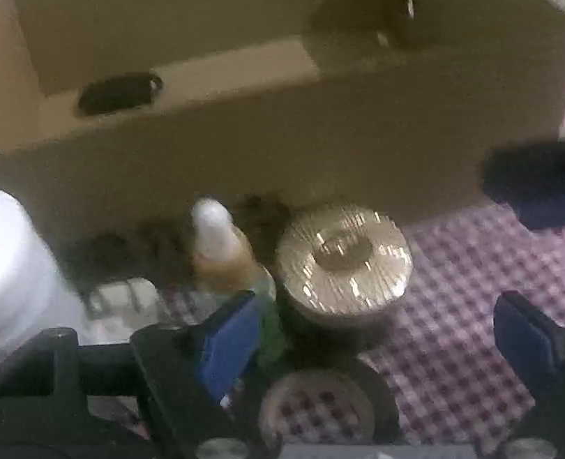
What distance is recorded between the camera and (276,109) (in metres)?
0.198

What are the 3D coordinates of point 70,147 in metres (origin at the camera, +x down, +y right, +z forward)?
(-0.029, -0.082, 0.183)

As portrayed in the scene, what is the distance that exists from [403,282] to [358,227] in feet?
0.105

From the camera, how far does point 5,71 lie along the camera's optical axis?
0.985 ft

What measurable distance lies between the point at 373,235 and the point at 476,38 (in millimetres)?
188

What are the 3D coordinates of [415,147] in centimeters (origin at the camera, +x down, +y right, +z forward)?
(-3.9, 6.3, 23.7)

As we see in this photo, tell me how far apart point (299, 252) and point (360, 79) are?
7.6cm

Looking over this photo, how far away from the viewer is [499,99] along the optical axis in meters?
0.229

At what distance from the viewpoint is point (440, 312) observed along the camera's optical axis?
0.787 feet

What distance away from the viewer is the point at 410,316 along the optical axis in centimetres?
24.1

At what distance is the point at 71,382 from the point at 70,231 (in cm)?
14.4

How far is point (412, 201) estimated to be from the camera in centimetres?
26.7

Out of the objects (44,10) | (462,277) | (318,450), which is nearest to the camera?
(318,450)

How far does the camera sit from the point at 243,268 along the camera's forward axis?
18.8 centimetres

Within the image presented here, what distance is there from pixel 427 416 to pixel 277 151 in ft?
0.435

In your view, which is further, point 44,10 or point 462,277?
point 44,10

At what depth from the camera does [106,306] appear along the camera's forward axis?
199mm

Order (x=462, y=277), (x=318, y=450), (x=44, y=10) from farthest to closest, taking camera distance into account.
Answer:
(x=44, y=10), (x=462, y=277), (x=318, y=450)

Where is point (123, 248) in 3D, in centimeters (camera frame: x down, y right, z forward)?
(1.0, -7.3, 22.6)

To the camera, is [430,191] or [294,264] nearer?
[294,264]

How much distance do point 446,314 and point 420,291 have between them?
0.018 meters

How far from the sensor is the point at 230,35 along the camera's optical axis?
396mm

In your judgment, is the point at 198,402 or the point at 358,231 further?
the point at 358,231
